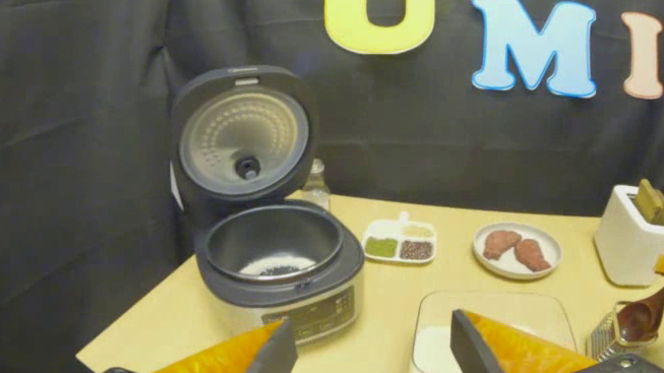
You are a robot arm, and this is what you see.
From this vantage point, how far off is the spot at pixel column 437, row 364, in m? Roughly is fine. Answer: 0.37 metres
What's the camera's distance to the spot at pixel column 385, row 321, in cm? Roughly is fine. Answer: 49 centimetres
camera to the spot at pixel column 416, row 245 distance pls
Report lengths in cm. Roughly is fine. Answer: 67 centimetres
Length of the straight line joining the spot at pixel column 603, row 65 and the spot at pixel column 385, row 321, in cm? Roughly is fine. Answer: 96 centimetres
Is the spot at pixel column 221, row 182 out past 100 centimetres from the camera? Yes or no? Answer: no
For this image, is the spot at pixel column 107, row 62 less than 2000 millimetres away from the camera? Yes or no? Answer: yes
